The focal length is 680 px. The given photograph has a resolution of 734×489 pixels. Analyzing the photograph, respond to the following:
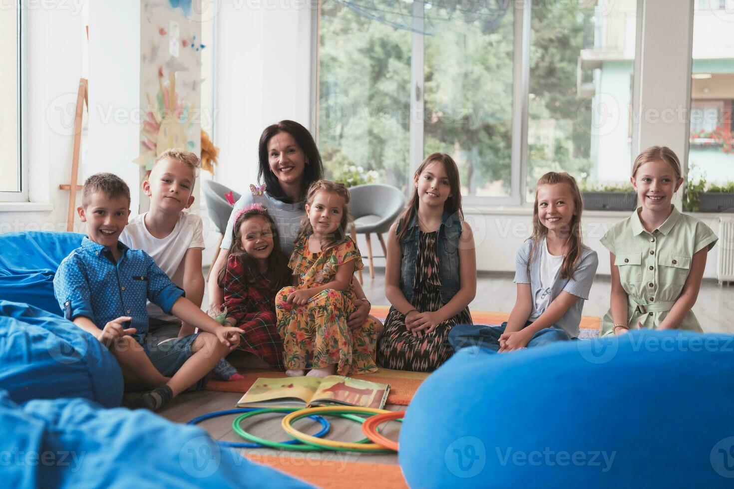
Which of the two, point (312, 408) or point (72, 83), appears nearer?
point (312, 408)

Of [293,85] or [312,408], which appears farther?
[293,85]

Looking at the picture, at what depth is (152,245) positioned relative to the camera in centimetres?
235

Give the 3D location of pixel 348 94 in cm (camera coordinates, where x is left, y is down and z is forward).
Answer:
(17, -139, 633)

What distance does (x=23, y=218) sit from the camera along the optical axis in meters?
3.77

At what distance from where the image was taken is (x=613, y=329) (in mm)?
2303

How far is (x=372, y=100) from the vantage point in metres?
6.29

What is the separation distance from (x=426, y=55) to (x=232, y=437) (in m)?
5.07

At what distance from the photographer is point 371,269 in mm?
5328

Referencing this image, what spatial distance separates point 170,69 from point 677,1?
13.2ft

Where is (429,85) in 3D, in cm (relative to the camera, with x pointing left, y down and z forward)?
(-56, -144, 619)

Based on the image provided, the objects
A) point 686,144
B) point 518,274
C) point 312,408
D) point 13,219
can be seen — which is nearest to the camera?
point 312,408

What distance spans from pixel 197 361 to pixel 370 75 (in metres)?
4.67

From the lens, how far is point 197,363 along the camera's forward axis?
2055mm

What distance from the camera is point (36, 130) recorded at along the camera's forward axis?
3.95 m

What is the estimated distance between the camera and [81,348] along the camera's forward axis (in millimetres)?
1675

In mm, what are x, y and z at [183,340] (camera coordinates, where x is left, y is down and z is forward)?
(563, 295, 2102)

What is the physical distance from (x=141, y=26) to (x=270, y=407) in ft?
9.36

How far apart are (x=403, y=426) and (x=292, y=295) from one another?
1.00 m

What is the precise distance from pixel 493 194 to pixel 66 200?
3.61 metres

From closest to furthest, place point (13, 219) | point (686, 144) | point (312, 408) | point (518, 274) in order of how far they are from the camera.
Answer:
1. point (312, 408)
2. point (518, 274)
3. point (13, 219)
4. point (686, 144)

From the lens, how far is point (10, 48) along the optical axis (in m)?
3.81

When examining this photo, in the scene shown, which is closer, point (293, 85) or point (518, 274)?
point (518, 274)
